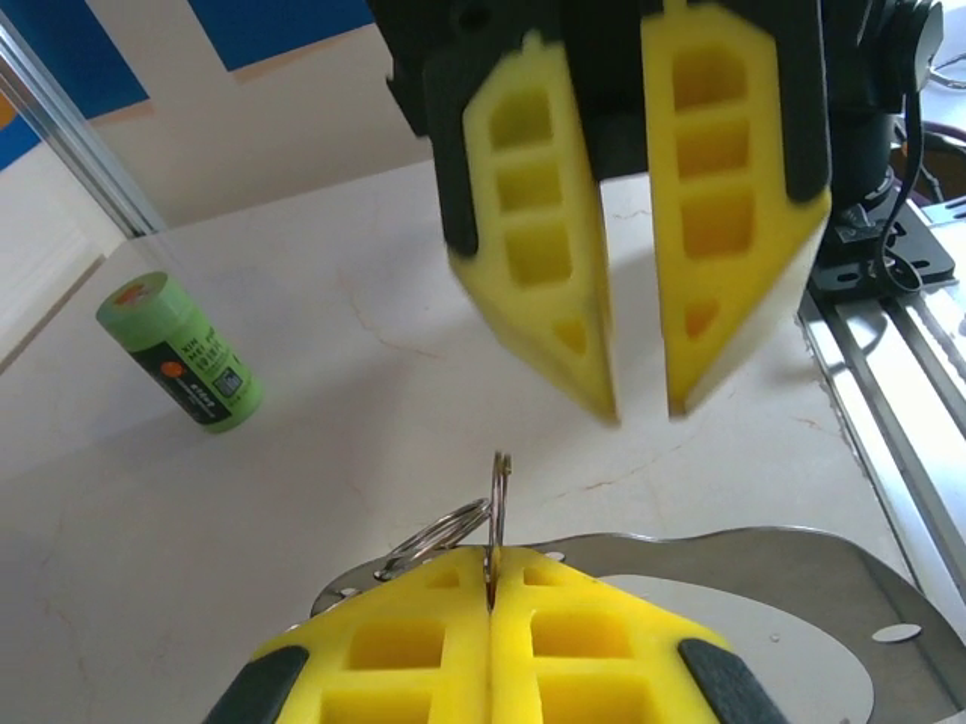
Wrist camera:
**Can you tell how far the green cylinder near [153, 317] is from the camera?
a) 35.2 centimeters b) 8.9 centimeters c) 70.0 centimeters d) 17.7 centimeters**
a

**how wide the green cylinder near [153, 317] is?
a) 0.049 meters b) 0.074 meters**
a

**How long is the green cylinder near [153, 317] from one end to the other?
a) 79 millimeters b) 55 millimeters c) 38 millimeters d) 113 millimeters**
d

